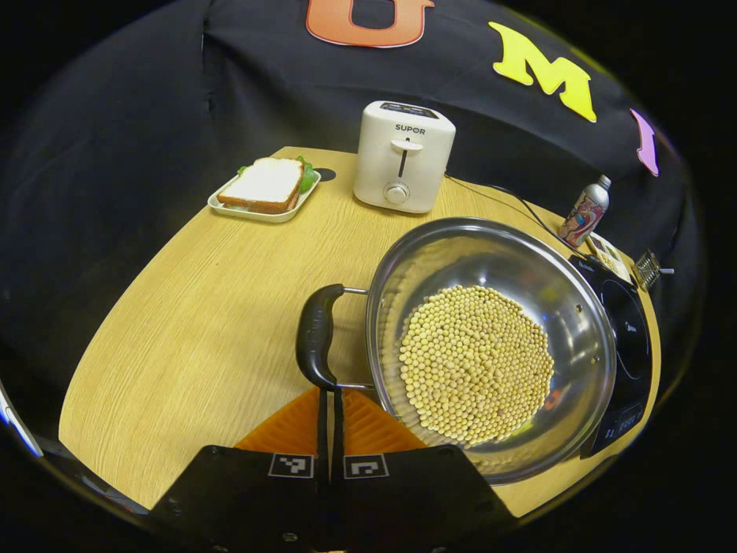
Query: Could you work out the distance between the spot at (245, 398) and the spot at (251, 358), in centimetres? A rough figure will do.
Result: Around 4 cm.
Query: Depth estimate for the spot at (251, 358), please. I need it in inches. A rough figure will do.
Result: Roughly 7 in.
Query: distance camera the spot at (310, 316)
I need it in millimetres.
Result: Close to 142 mm.
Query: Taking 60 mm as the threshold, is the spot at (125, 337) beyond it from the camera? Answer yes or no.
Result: Yes.
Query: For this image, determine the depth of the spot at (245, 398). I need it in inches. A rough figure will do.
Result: 6 in or so.
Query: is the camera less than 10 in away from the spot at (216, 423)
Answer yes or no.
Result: Yes.
